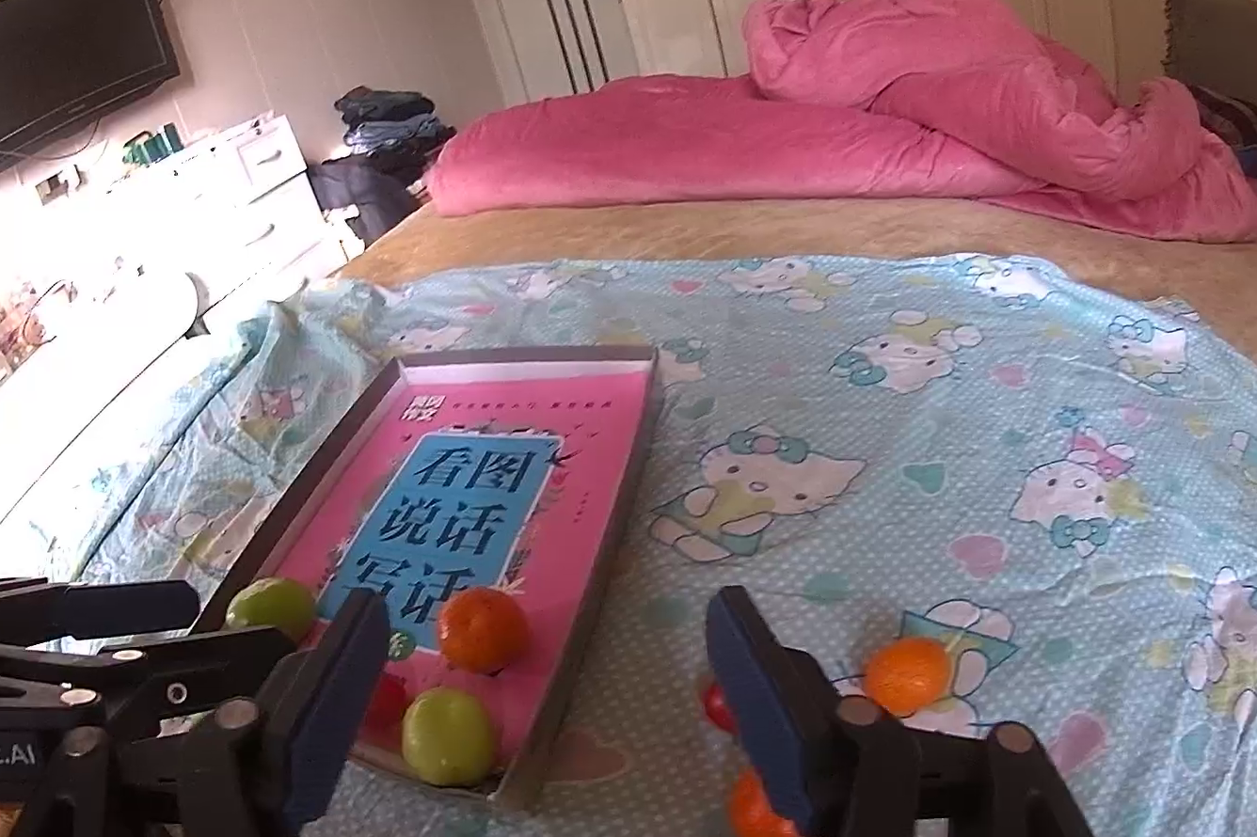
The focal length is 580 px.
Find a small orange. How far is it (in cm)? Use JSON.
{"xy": [482, 625], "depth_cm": 24.9}
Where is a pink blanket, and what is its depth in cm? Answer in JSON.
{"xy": [926, 90], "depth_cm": 54.8}
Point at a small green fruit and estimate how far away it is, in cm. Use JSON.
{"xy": [283, 604], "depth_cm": 29.1}
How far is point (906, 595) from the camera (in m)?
0.240
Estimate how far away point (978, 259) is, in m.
0.405
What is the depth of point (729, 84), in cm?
98.1
